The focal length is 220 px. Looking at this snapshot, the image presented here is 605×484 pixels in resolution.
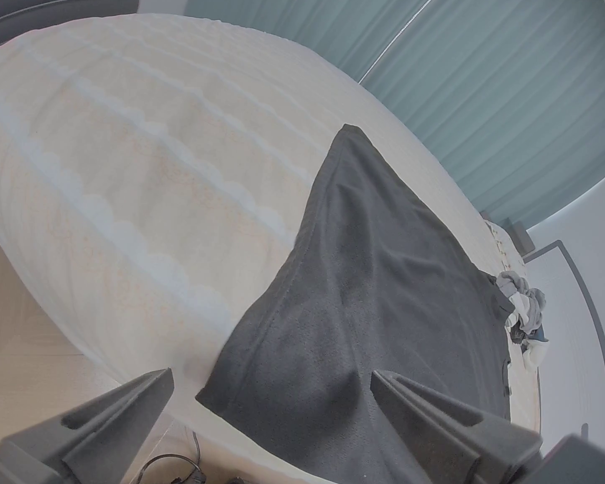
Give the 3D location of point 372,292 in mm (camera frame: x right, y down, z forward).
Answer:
(56, 39, 168)

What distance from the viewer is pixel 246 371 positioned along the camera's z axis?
95mm

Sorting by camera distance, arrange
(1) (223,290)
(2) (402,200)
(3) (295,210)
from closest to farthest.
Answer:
(1) (223,290), (3) (295,210), (2) (402,200)

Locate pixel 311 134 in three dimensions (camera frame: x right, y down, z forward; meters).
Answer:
(0.015, -0.140, 0.275)

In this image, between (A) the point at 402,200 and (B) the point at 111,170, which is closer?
(B) the point at 111,170

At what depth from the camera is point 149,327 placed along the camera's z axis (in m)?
0.084

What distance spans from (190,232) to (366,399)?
152mm

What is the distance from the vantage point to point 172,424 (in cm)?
30.5

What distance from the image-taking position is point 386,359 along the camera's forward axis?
149 mm

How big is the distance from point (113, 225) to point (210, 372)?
3.72 inches

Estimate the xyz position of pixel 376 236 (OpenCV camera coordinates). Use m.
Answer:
(0.072, -0.006, 0.211)

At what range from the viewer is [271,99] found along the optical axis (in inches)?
10.86

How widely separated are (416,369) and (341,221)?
0.147 metres

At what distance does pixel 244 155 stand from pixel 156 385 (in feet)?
0.574

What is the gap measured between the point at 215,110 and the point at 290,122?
10.1 cm

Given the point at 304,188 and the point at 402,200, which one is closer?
the point at 304,188

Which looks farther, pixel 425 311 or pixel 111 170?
pixel 425 311

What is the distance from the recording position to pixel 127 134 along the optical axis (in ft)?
0.395

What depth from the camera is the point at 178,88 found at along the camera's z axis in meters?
0.180

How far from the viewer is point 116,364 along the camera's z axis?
80mm

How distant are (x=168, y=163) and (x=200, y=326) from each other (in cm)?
11.1

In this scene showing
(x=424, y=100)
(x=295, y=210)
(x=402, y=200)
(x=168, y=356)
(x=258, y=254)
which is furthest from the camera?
(x=424, y=100)

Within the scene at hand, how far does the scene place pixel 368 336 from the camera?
147 millimetres
